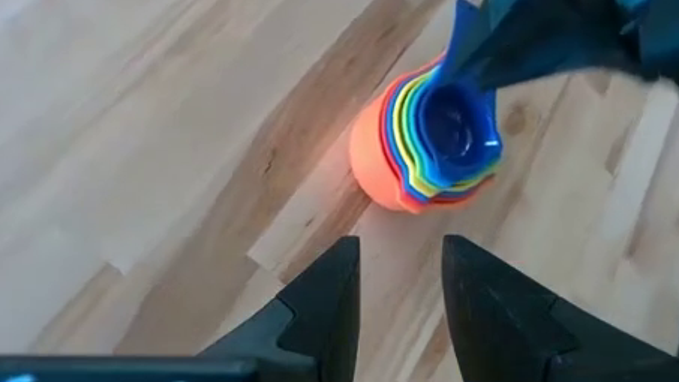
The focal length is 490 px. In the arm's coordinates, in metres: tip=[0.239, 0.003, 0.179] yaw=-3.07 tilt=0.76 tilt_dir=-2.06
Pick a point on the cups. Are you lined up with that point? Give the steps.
Cups: pixel (430, 140)
Where the gripper would land if it went straight down: (228, 290)
Gap right in the picture ~ 0.094 m
Gap up in the picture ~ 0.083 m
Picture right, in the arm's axes = (cos(yaw), sin(yaw)) = (cos(-3.07), sin(-3.07)) = (-0.997, -0.072)
Picture up, in the arm's axes = (-sin(yaw), cos(yaw)) = (0.072, -0.997)
Move = gap right * picture right + gap up * picture up = 0.094 * (-0.997, -0.072) + 0.083 * (0.072, -0.997) = (-0.088, -0.090) m
New position = tip + move = (0.239, 0.003) + (-0.088, -0.090) = (0.151, -0.087) m
Distance to move = sqrt((-0.088)**2 + (-0.090)**2) = 0.126 m
Lined up (within 0.02 m)? 0.126 >= 0.02, so no
